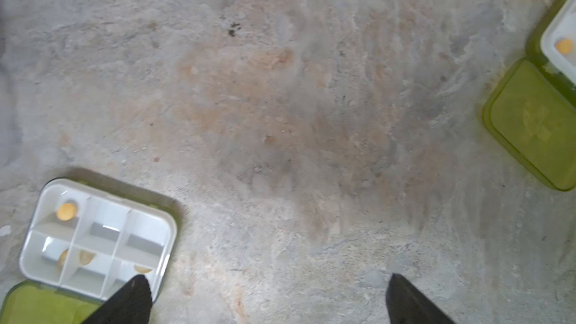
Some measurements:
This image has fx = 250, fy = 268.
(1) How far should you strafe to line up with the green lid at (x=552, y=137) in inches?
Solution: right 9.8
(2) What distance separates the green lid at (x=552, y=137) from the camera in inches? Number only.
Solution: 8.6
